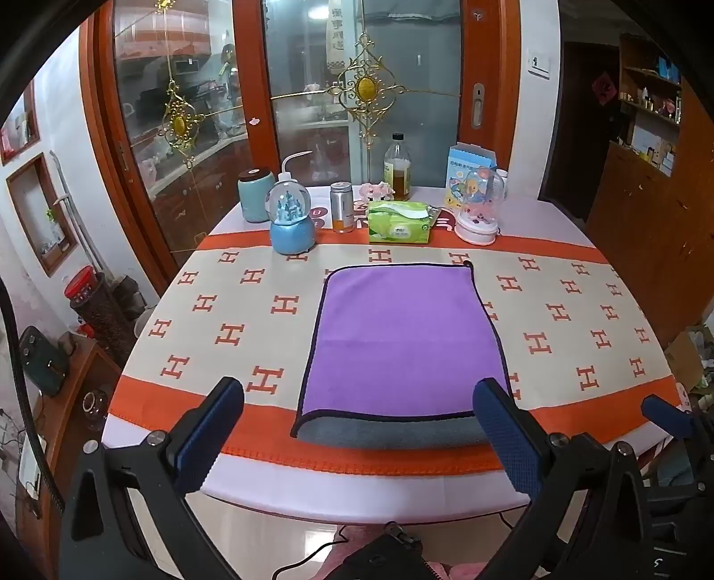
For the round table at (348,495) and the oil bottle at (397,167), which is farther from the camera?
the oil bottle
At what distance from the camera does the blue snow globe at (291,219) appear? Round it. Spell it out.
fifty-four centimetres
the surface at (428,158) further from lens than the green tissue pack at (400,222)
yes
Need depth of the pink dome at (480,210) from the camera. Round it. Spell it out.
fifty-six centimetres
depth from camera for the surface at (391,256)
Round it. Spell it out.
fifty-seven centimetres
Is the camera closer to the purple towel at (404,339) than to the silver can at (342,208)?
yes
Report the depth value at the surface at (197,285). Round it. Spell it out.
fifty-three centimetres
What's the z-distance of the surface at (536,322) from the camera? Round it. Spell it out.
forty-two centimetres
